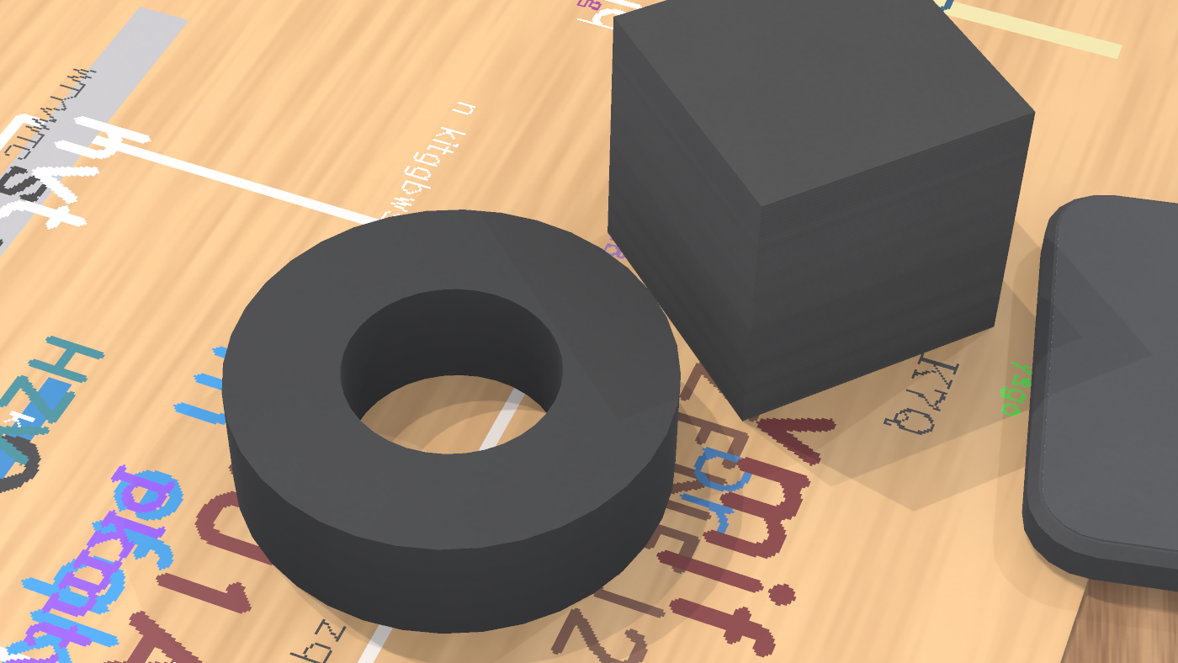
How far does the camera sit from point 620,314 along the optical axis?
1.212 ft

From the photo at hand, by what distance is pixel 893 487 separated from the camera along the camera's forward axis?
0.372 metres

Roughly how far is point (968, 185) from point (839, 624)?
2.63 inches

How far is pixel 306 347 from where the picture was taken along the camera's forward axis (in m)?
0.364

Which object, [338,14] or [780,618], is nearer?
[780,618]

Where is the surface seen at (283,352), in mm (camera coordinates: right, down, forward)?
(-44, 3, 363)

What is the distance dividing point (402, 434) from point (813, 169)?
7.5 cm

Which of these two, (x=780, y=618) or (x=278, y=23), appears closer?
(x=780, y=618)

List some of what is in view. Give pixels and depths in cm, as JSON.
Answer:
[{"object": "cube", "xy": [812, 184], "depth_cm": 35.1}]

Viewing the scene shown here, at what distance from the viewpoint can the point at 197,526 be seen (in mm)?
365

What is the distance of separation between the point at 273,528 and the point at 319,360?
26 millimetres

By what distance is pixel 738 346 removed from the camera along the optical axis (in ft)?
1.221

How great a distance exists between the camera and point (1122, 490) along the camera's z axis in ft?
1.187

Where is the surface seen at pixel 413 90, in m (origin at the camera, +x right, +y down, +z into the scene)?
(-0.030, -0.041, 0.431)

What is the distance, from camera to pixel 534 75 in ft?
1.424

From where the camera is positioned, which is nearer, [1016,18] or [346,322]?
[346,322]

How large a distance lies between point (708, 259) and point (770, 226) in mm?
22

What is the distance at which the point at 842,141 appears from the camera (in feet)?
1.171
